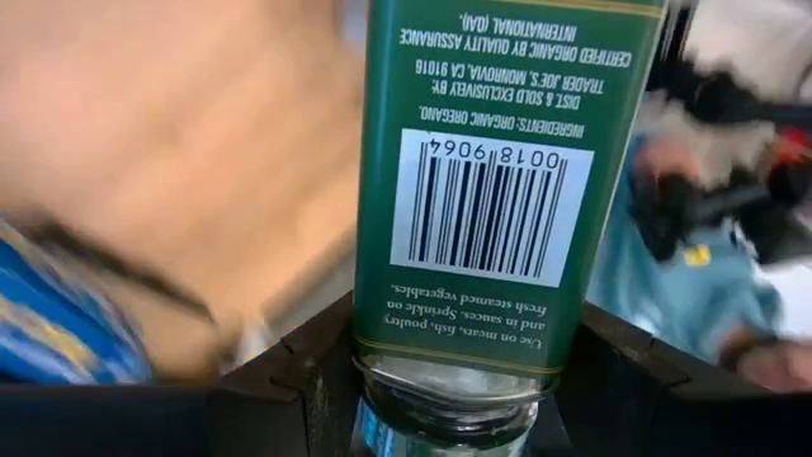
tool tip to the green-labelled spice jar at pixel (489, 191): 50 millimetres
